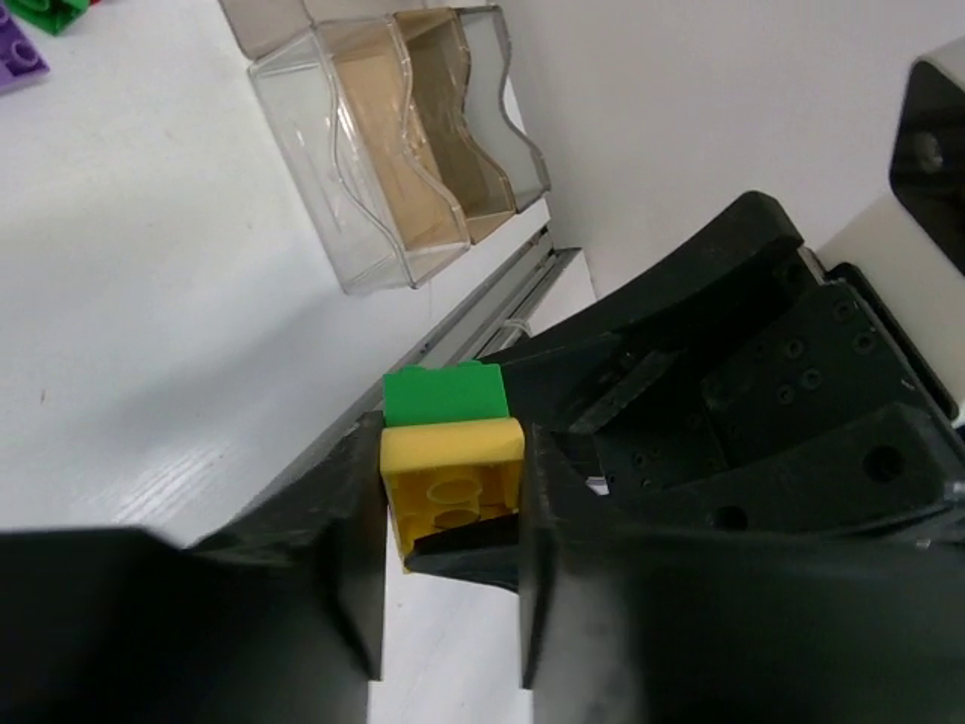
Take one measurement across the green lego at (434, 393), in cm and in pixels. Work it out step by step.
Actual span ≈ 3.1 cm
Edges: (385, 399), (503, 387)
Apparent span = sqrt((503 - 385)^2 + (399 - 387)^2) = 119 px
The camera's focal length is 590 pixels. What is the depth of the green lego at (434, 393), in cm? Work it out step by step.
Distance from the camera = focal length * actual span / apparent span = 590 * 3.1 / 119 = 15.4 cm
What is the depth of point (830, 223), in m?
0.610
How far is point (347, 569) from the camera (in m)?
0.095
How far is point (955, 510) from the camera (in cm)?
11.5
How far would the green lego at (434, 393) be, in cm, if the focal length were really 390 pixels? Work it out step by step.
Distance from the camera = focal length * actual span / apparent span = 390 * 3.1 / 119 = 10.2 cm
